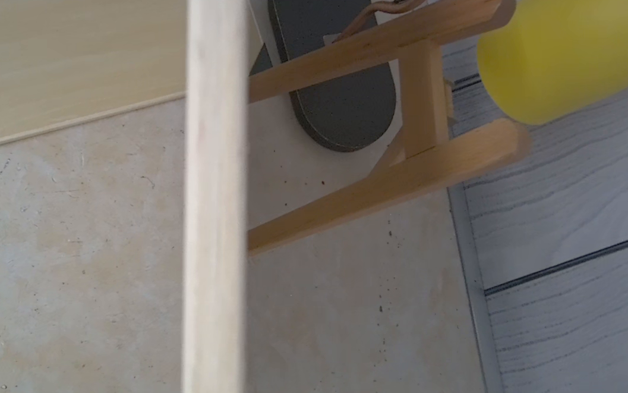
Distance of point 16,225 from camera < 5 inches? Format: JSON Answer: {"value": false}
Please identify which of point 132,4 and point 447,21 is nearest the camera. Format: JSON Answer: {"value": "point 447,21"}
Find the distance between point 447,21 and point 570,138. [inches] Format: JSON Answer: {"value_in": 10.5}
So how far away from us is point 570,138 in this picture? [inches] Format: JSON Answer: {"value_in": 17.3}
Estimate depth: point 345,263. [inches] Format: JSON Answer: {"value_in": 17.7}
